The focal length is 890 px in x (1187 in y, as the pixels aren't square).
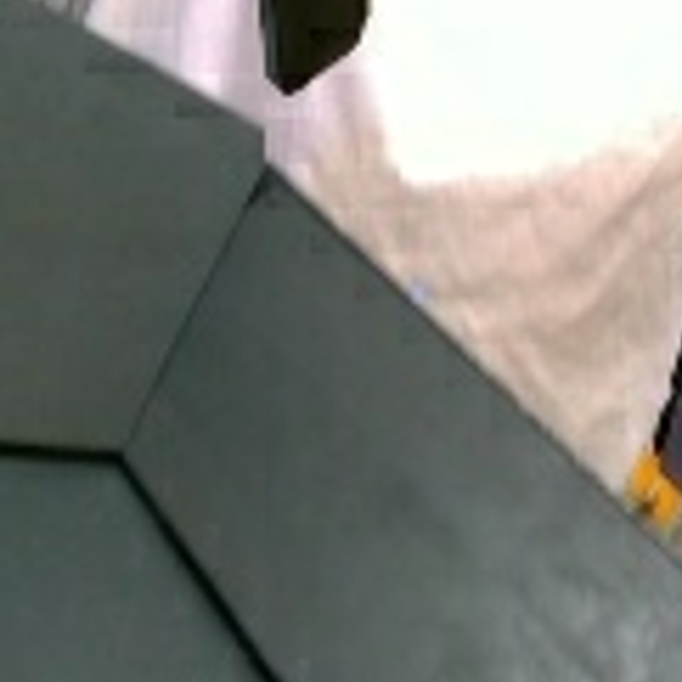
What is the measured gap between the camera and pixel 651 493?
55.3 cm

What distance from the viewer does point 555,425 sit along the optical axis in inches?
24.37

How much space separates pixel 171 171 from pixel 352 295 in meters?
0.139

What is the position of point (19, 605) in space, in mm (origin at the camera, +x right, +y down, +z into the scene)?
(-149, 93, 422)

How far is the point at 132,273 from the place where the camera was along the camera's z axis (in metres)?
0.585

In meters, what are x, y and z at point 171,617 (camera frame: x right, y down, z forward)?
(-0.090, 0.112, 0.480)

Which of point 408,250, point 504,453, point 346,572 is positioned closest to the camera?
point 346,572

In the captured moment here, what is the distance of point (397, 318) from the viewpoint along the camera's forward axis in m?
0.601

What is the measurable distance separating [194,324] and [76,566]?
0.597 ft

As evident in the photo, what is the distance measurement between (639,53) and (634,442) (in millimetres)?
203

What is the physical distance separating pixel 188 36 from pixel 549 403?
537 millimetres

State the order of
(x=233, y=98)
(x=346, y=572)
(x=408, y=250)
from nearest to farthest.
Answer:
1. (x=346, y=572)
2. (x=408, y=250)
3. (x=233, y=98)

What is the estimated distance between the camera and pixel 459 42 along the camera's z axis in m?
0.682

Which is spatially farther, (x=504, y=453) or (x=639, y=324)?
(x=639, y=324)

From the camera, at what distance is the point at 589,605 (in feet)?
1.553

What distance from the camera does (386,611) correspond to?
0.484 m

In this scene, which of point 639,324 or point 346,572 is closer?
point 346,572

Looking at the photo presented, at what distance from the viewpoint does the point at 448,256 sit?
2.163 feet

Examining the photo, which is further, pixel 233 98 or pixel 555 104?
pixel 233 98

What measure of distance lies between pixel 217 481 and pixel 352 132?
27.2 cm

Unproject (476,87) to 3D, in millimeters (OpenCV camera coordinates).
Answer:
(103, -143, 666)

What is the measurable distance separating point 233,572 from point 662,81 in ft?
1.224

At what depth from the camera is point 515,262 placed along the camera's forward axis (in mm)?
633
